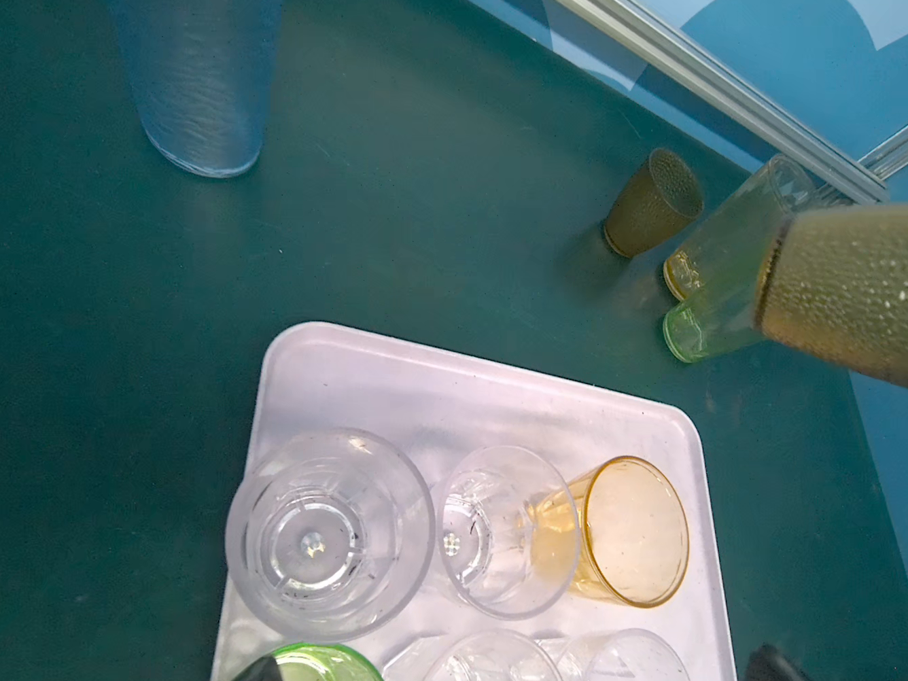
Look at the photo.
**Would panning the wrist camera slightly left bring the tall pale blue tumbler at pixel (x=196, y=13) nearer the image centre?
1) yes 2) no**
1)

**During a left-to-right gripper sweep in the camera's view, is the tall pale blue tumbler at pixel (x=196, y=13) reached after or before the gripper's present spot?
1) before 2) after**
1)

